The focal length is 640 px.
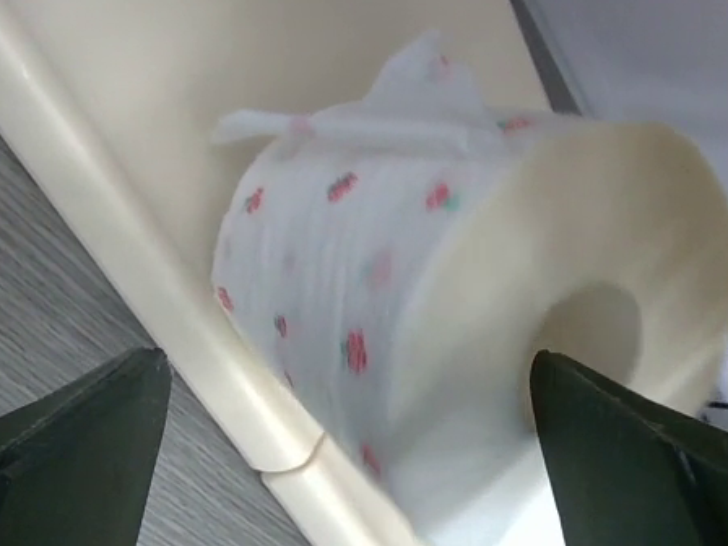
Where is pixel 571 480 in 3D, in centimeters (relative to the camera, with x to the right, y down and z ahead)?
(4.1, 4.1, 12.4)

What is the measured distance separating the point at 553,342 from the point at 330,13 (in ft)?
0.603

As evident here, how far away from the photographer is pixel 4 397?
0.656 feet

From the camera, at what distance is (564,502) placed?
12.7cm

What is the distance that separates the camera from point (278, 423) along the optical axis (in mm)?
237

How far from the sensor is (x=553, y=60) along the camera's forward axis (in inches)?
16.60

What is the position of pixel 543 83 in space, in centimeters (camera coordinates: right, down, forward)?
(11.1, -11.7, 39.6)

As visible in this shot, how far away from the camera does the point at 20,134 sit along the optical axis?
0.187 metres

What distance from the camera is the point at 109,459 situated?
114mm

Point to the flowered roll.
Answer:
(395, 306)

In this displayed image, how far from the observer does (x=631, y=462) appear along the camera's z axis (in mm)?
97

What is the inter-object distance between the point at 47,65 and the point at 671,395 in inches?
7.88

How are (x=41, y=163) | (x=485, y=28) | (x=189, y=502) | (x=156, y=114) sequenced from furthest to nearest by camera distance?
1. (x=485, y=28)
2. (x=189, y=502)
3. (x=156, y=114)
4. (x=41, y=163)

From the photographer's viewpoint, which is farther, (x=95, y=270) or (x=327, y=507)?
(x=327, y=507)

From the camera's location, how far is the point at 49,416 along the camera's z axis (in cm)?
10.0

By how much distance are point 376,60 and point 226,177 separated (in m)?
0.097

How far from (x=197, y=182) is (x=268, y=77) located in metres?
0.053

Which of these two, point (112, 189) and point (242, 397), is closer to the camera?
point (112, 189)
